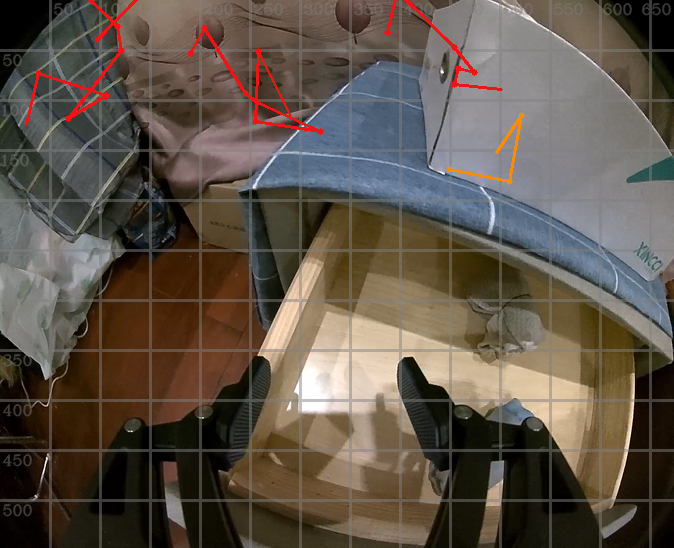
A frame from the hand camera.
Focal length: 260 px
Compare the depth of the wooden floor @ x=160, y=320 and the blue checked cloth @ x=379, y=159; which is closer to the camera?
the blue checked cloth
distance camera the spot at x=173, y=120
44.4 cm
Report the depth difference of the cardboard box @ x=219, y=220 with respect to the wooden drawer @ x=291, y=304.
37.7 cm
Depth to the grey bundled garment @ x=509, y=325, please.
19.6 cm
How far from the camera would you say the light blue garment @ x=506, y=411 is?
16.6 cm
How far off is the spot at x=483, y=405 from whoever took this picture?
20.0 cm
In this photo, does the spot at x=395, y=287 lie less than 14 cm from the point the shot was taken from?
nope
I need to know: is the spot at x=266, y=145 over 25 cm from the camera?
yep
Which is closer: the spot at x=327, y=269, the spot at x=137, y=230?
the spot at x=327, y=269
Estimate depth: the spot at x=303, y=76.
35.1 cm
